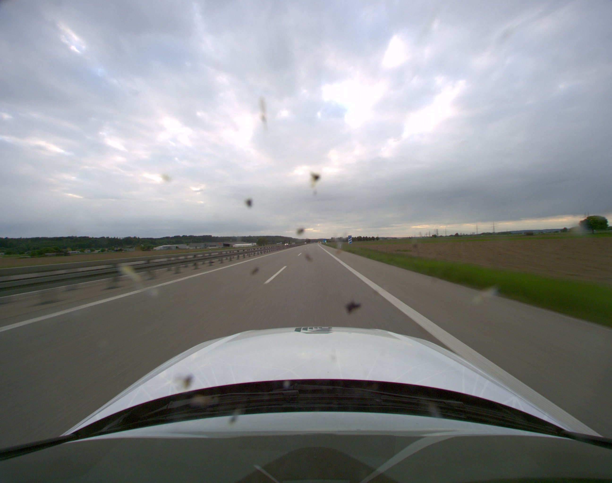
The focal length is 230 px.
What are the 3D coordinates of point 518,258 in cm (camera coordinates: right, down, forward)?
(2377, 207, 2615)

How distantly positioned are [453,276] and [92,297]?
12.0m

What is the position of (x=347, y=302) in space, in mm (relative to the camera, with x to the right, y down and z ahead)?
(944, 1557, 5819)

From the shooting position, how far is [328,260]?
1875 centimetres

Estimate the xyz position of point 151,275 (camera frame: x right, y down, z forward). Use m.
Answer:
(-8.77, 1.95, 12.66)

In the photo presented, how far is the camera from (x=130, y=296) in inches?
267

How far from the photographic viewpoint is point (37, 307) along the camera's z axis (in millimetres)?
5926

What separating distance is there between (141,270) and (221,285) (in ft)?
12.7

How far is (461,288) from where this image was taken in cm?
726

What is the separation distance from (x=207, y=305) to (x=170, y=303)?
117 centimetres

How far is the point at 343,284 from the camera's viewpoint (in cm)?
825

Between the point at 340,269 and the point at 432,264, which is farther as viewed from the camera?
the point at 340,269

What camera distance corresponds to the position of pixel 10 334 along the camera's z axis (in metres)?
4.02

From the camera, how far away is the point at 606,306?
13.8ft

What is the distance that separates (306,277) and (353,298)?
13.9 feet

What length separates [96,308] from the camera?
18.3 ft

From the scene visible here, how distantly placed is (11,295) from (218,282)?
198 inches

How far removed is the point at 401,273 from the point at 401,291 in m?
3.95

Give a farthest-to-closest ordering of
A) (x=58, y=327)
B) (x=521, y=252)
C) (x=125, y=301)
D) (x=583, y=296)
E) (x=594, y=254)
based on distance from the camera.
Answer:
1. (x=521, y=252)
2. (x=594, y=254)
3. (x=125, y=301)
4. (x=583, y=296)
5. (x=58, y=327)

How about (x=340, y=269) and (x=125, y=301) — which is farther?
(x=340, y=269)

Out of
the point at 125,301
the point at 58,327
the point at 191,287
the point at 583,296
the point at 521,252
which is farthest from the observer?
the point at 521,252

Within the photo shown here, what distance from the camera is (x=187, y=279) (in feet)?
33.1

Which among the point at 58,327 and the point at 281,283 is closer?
the point at 58,327
